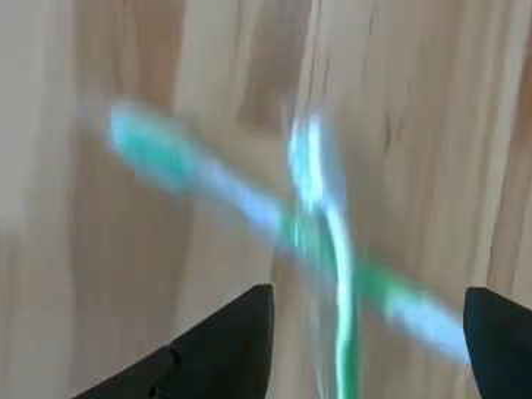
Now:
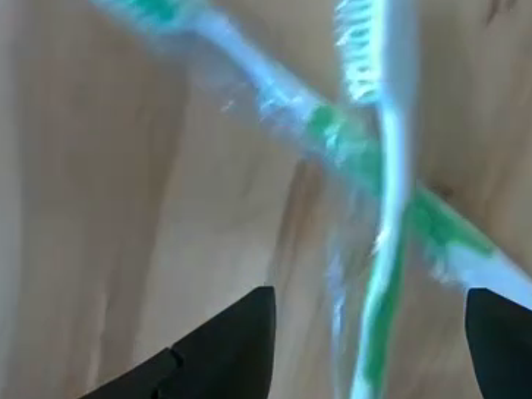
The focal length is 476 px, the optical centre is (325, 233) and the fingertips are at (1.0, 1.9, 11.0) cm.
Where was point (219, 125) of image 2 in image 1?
[216, 237]
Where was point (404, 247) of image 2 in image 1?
[357, 303]
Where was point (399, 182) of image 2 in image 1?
[347, 257]
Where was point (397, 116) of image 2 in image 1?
[338, 214]
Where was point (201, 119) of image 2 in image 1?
[205, 234]
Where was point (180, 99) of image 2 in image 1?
[190, 222]
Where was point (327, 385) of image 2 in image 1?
out of view
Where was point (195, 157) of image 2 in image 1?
[203, 261]
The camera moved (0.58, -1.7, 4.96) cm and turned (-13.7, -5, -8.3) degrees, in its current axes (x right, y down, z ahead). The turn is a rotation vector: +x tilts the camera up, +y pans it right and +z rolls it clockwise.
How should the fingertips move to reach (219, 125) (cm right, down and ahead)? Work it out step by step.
Match in image 1: (216, 237)
Lens distortion: small
Without the rotation = (216, 237) rotated by (13.7, 5, 8.3) degrees = (265, 109)
Disparity in x = 265 − 219 = 46 px
Pixels from centre = 265 − 325 = -60 px
Depth = (focal length × move right − pixels from centre × move ahead) ÷ disparity = (476 × 0.58 − (-60) × 4.96) ÷ 46 = (276.08 − (-297.6)) ÷ 46 = 573.68 ÷ 46 = 12.5 cm
Right of the camera = (x − centre x) × depth ÷ focal length = (219 − 325) × 12.5 ÷ 476 = -2.8 cm
Down from the camera = (y − centre y) × depth ÷ focal length = (125 − 233) × 12.5 ÷ 476 = -2.8 cm
Offset = (right, down, depth) − fingertips = (-2.8, -2.8, 12.5) − (1.0, 1.9, 11.0) = (-3.8, -4.7, 1.5) cm
Between the fingers? no
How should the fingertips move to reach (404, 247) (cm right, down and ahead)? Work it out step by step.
Match in image 1: (357, 303)
Lens distortion: small
Without the rotation = (357, 303) rotated by (13.7, 5, 8.3) degrees = (396, 196)
Disparity in y = 196 − 247 = -51 px
Pixels from centre = 196 − 233 = -37 px
Depth = (focal length × move down − pixels from centre × move ahead) ÷ disparity = (476 × (-1.7) − (-37) × 4.96) ÷ (-51) = (-809.2 − (-183.52)) ÷ (-51) = -625.68 ÷ (-51) = 12.3 cm
Right of the camera = (x − centre x) × depth ÷ focal length = (404 − 325) × 12.3 ÷ 476 = 2.0 cm
Down from the camera = (y − centre y) × depth ÷ focal length = (247 − 233) × 12.3 ÷ 476 = 0.4 cm
Offset = (right, down, depth) − fingertips = (2.0, 0.4, 12.3) − (1.0, 1.9, 11.0) = (1.0, -1.5, 1.3) cm
Between the fingers? no
